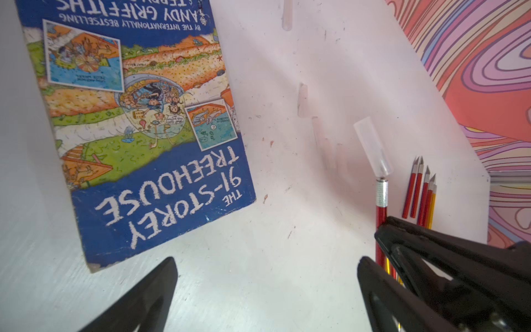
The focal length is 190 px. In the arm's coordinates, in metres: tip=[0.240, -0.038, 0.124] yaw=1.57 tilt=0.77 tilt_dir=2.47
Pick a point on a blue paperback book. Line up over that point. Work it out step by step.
Blue paperback book: at (137, 129)
Going straight down, the gripper lands at: (210, 227)
Error right in the image ≈ -0.064 m
Error up in the image ≈ 0.079 m
Image right, in the arm's axes = (cos(yaw), sin(yaw)) = (cos(1.57), sin(1.57)) = (0.001, 1.000)
Image up, in the arm's axes = (-sin(yaw), cos(yaw)) = (-1.000, 0.001)
Move = error right · image right + error up · image up = -0.064 · (0.001, 1.000) + 0.079 · (-1.000, 0.001) = (-0.079, -0.064) m
Target = tip + move = (0.240, -0.038) + (-0.079, -0.064) = (0.161, -0.102) m
Length of the move = √((-0.079)² + (-0.064)²) = 0.102 m
Lined up already (within 0.02 m)? 0.102 ≥ 0.02, so no
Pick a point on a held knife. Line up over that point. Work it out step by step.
Held knife: at (382, 201)
Going straight down, the gripper lands at: (210, 227)
Error right in the image ≈ 0.101 m
Error up in the image ≈ 0.027 m
Image right, in the arm's axes = (cos(yaw), sin(yaw)) = (cos(1.57), sin(1.57)) = (0.001, 1.000)
Image up, in the arm's axes = (-sin(yaw), cos(yaw)) = (-1.000, 0.001)
Move = error right · image right + error up · image up = 0.101 · (0.001, 1.000) + 0.027 · (-1.000, 0.001) = (-0.027, 0.101) m
Target = tip + move = (0.240, -0.038) + (-0.027, 0.101) = (0.213, 0.063) m
Length of the move = √((-0.027)² + 0.101²) = 0.105 m
Lined up already (within 0.02 m)? 0.105 ≥ 0.02, so no
